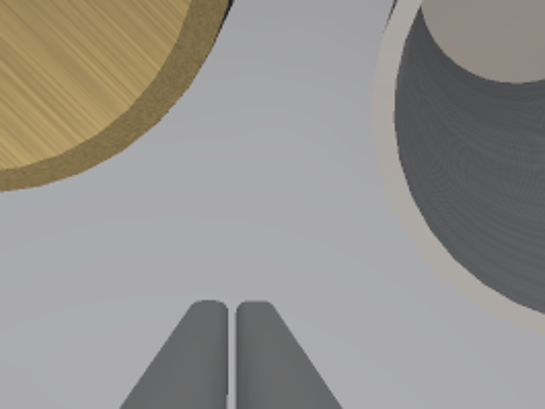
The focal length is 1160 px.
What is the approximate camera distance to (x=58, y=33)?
0.134 metres

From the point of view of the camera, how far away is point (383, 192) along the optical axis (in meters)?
0.268

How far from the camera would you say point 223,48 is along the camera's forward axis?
0.258m

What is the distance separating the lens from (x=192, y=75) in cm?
13.9

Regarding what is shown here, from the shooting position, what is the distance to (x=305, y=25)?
0.838 ft
